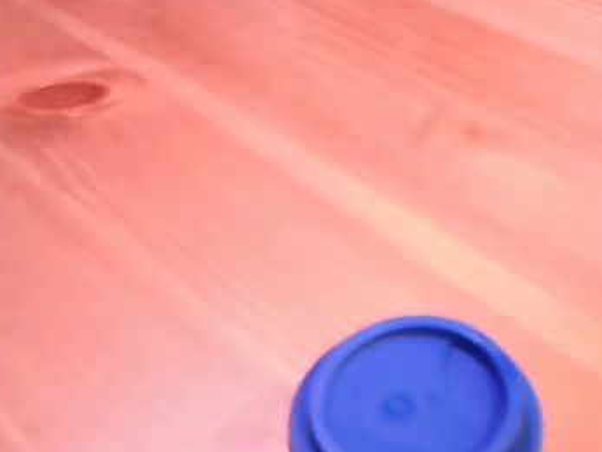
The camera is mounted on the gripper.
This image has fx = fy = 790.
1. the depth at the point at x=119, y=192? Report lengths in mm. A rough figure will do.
About 210 millimetres
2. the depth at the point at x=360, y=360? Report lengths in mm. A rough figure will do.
About 114 millimetres
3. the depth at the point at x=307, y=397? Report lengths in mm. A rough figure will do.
About 112 millimetres
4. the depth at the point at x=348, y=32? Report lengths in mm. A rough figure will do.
About 259 millimetres
